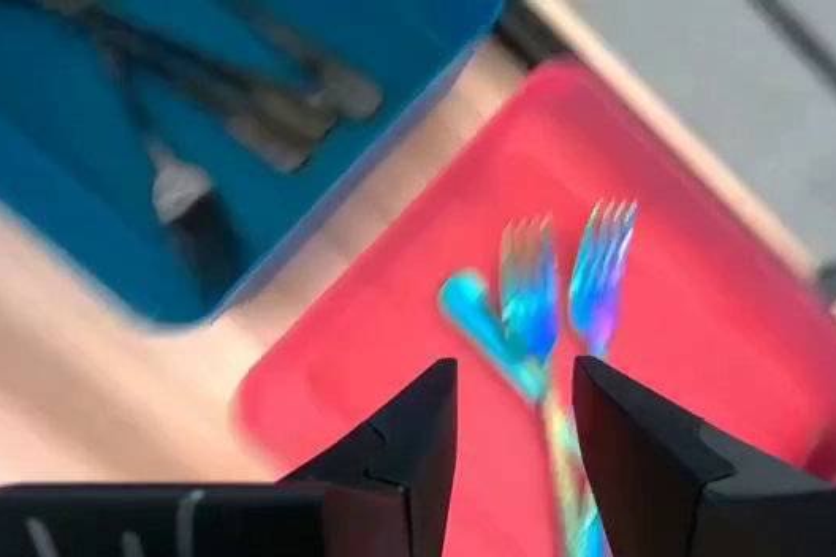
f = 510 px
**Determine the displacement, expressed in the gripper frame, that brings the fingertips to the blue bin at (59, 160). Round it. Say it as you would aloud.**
nineteen centimetres left / three centimetres up / thirteen centimetres forward

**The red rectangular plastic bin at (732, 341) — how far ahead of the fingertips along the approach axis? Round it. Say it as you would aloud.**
fifteen centimetres

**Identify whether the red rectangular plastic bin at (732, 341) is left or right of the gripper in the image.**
right

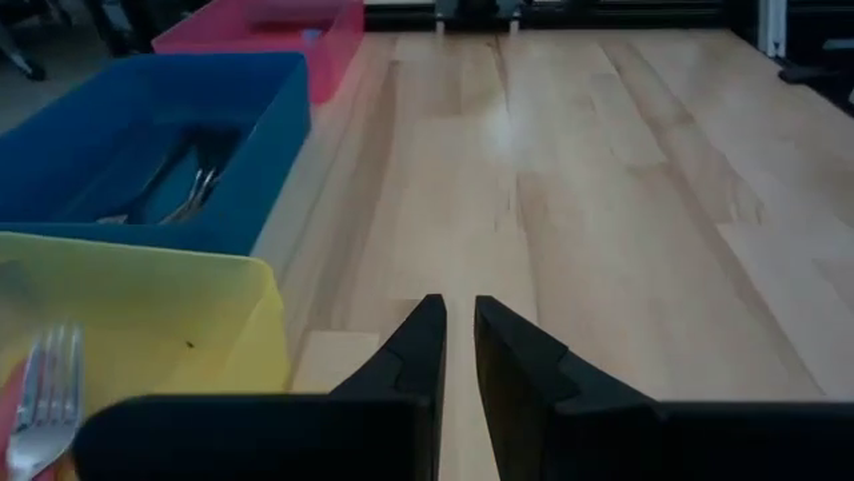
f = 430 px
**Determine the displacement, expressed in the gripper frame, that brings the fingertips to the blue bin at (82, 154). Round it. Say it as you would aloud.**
thirty-one centimetres left / zero centimetres up / twenty-seven centimetres forward

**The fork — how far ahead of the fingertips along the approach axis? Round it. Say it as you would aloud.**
six centimetres

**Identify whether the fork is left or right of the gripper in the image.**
left

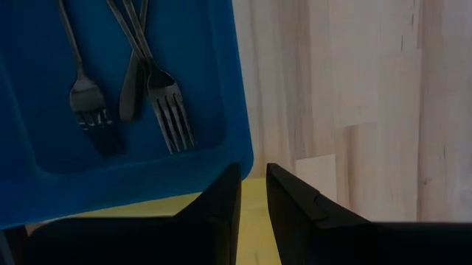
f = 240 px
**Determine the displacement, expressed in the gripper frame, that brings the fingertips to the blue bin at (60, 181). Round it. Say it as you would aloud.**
sixteen centimetres left / five centimetres down / eight centimetres forward

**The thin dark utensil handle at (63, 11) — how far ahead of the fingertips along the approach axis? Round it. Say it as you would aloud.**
ten centimetres

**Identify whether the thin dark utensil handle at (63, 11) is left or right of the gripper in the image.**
left

